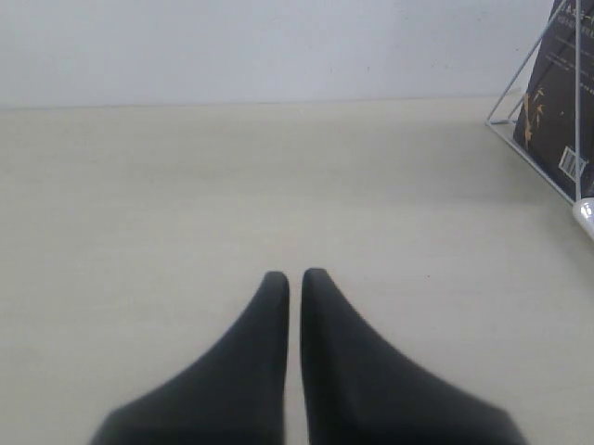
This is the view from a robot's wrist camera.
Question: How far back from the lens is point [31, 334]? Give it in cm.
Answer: That's 34.2 cm.

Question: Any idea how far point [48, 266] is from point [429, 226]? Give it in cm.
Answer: It comes to 34.4 cm.

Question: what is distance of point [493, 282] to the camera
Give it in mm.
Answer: The camera is 375 mm from point [493, 282].

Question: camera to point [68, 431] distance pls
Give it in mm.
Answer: 281 mm.

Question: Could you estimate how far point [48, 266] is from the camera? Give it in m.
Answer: 0.399 m from the camera.

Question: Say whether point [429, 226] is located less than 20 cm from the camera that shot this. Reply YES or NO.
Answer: NO

